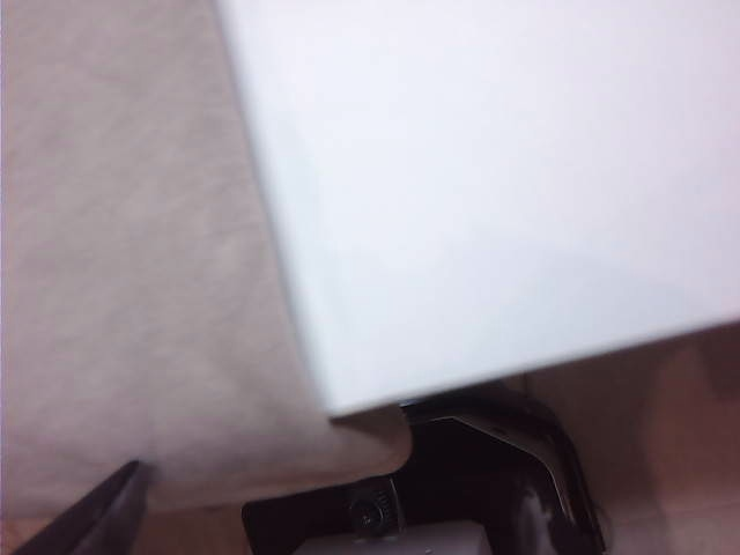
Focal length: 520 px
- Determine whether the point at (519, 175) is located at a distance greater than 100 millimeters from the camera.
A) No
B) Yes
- A)
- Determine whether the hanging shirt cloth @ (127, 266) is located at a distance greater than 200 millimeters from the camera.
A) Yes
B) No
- B)
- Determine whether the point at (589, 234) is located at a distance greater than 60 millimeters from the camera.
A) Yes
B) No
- A)
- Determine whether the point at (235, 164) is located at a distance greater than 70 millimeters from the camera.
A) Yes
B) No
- A)
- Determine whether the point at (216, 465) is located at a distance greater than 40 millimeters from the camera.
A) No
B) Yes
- B)
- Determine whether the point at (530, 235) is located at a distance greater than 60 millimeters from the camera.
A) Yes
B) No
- A)
